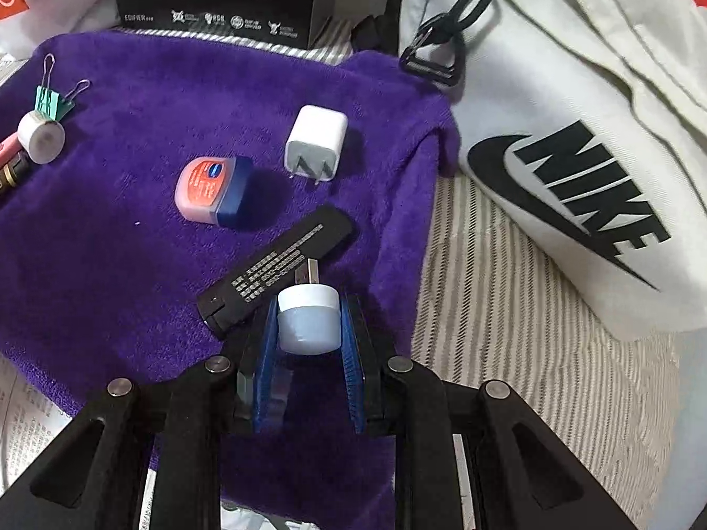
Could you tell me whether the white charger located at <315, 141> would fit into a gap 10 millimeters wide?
No.
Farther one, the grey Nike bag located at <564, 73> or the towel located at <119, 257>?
The towel.
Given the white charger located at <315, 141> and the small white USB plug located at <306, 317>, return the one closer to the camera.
The small white USB plug.
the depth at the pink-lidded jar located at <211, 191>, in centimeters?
14.0 centimeters.
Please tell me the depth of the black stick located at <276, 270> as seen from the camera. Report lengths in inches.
5.3 inches.
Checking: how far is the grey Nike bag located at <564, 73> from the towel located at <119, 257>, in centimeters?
23.0 centimeters.
